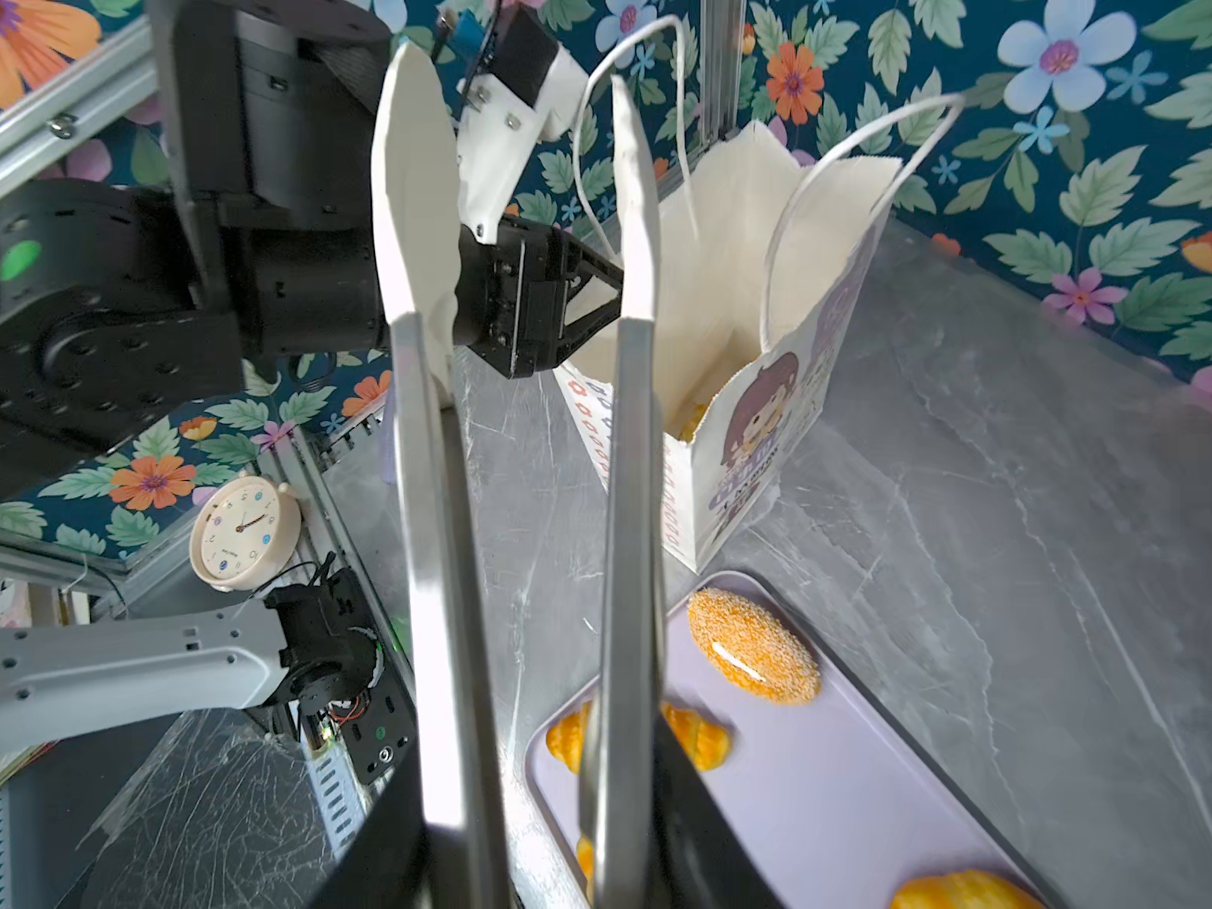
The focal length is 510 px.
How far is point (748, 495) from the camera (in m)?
0.45
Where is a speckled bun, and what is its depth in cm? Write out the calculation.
Pixel: (731, 623)
Opposite edges: (726, 676), (776, 620)
Span in the image = √((776 − 726)² + (676 − 620)²) = 75 px
Real span ≈ 5.9 cm
Depth = focal length × real span / span in the image = 510 × 5.9 / 75 = 40.1 cm
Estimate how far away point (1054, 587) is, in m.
0.42
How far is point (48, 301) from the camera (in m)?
0.15
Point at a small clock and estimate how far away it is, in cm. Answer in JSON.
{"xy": [246, 528], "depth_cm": 60.9}
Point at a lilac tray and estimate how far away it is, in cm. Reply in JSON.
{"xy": [857, 822], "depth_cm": 38.9}
